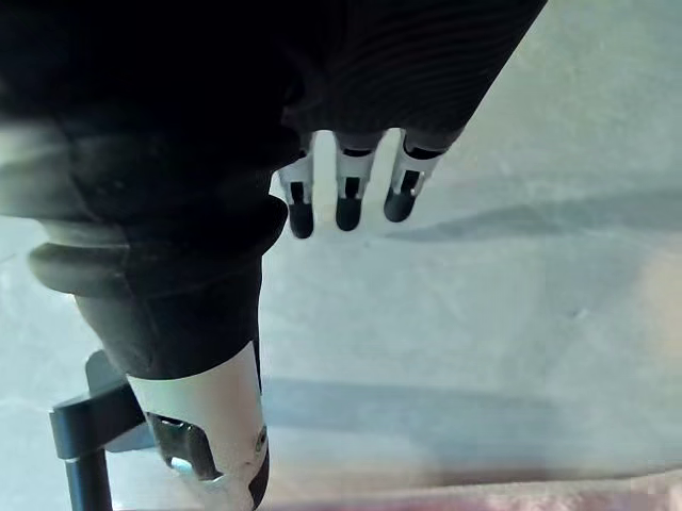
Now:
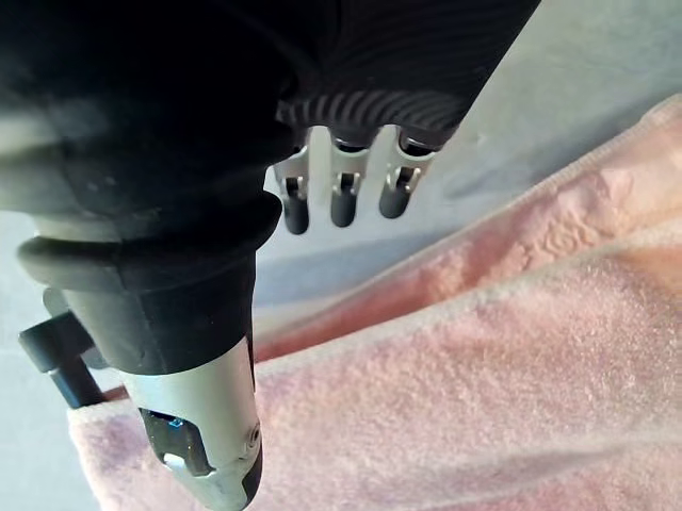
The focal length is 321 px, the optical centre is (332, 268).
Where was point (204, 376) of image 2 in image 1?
on the gripper
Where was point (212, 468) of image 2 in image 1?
on the gripper
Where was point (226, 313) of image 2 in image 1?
on the gripper
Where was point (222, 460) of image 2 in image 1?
on the gripper
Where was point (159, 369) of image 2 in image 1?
on the gripper
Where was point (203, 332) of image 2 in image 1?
on the gripper
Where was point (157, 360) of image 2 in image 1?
on the gripper
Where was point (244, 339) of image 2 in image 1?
on the gripper
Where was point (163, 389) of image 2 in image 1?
on the gripper
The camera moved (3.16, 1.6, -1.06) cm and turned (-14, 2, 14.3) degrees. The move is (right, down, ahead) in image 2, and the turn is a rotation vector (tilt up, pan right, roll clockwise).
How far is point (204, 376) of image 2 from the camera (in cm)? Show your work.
Match in image 1: it moves with the camera, so can't triangulate
Depth ≈ 6.7 cm
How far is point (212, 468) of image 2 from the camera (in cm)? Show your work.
Match in image 1: it moves with the camera, so can't triangulate
Depth ≈ 8.1 cm
